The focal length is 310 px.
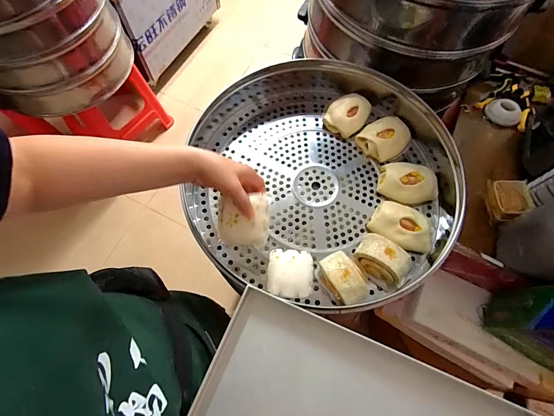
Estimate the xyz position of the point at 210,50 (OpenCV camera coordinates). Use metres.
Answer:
(-0.402, -0.946, 1.833)

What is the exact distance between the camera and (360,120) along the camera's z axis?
0.696 m

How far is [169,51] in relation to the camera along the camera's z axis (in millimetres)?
1651

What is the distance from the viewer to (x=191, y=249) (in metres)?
1.407

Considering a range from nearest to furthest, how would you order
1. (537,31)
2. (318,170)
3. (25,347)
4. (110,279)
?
1. (25,347)
2. (110,279)
3. (318,170)
4. (537,31)

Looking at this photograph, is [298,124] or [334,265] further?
[298,124]

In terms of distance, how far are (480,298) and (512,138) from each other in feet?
1.518

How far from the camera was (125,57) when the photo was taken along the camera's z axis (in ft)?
3.713

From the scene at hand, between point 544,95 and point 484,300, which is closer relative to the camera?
point 484,300

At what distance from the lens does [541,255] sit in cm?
61.0

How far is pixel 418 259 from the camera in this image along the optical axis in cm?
60.0

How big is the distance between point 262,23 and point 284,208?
1.634 metres

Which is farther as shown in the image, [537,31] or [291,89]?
[537,31]

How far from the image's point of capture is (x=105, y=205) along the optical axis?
142.7 cm

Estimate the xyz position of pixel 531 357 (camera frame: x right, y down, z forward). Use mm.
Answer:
(595, 351, 716)

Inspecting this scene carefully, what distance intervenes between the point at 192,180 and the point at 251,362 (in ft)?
0.856

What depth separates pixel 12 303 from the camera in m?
0.182

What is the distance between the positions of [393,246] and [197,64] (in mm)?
1734

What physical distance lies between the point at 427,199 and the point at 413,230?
0.094 meters

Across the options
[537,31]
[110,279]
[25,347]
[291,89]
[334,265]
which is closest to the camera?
[25,347]

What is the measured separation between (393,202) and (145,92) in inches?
51.22

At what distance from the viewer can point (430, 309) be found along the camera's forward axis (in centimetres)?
76.4

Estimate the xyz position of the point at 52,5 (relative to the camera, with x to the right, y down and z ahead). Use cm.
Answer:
(-60.2, -54.2, 81.7)
